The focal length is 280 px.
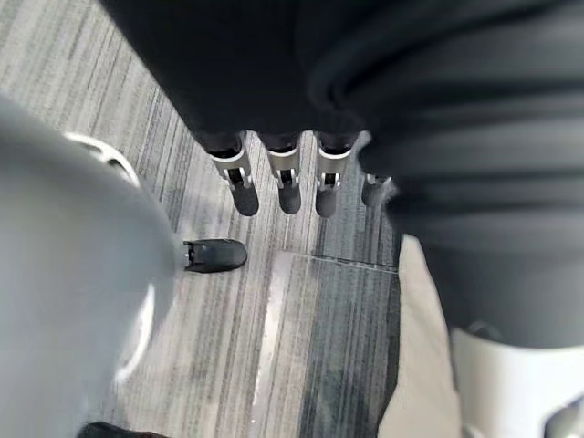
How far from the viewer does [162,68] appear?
2.39 inches

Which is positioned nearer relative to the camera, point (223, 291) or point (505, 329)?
point (505, 329)

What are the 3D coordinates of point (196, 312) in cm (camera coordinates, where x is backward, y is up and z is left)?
(-50.2, -15.5, 18.7)

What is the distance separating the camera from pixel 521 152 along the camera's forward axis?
0.040 m

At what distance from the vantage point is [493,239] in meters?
0.045

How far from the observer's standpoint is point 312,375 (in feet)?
1.694

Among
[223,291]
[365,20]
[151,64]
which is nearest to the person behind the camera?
[365,20]

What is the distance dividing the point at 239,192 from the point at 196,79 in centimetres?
9.8

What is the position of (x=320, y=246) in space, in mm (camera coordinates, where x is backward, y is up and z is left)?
(-544, -38, -43)

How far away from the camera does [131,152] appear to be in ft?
1.600

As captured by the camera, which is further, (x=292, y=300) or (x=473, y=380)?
(x=292, y=300)

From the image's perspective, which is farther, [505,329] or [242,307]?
[242,307]

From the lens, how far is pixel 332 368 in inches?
20.55

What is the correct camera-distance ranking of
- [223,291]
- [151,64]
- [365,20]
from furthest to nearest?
1. [223,291]
2. [151,64]
3. [365,20]

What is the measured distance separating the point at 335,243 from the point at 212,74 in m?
0.499

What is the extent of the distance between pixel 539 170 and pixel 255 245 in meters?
0.505

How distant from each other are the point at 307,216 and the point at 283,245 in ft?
0.245

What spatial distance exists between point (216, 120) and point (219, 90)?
0.015 m

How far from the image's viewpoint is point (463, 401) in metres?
0.074

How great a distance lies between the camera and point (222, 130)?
0.293 ft

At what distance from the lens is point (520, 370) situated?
47 mm

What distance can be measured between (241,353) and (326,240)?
265 mm

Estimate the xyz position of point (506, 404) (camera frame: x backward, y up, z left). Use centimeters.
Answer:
(-6.5, -4.2, -5.0)
